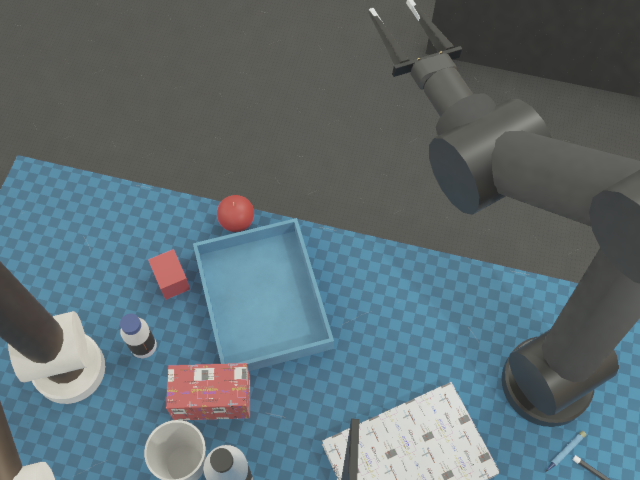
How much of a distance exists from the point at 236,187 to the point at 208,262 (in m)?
1.016

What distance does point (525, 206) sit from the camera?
234.6 centimetres

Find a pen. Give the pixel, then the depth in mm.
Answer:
(566, 450), 1230 mm

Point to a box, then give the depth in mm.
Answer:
(208, 391), 1198 mm

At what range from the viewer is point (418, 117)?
248.2 centimetres

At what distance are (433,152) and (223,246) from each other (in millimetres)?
489

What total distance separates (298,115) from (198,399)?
143.6 centimetres

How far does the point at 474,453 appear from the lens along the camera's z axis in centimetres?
121.0

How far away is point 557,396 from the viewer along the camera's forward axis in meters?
1.134

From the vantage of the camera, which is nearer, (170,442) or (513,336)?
(170,442)

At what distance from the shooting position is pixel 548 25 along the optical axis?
2.343m

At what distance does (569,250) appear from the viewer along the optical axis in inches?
89.91

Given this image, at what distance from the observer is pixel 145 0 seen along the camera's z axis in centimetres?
268.3

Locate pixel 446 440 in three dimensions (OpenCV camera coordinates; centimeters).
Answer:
(19.2, 30.4, 121.9)

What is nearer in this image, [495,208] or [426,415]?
[426,415]

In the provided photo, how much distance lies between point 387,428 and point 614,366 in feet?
1.133

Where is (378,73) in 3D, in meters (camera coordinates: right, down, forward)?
(0.186, -0.529, 2.555)

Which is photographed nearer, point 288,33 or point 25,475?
point 25,475

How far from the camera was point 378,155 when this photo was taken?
2420mm
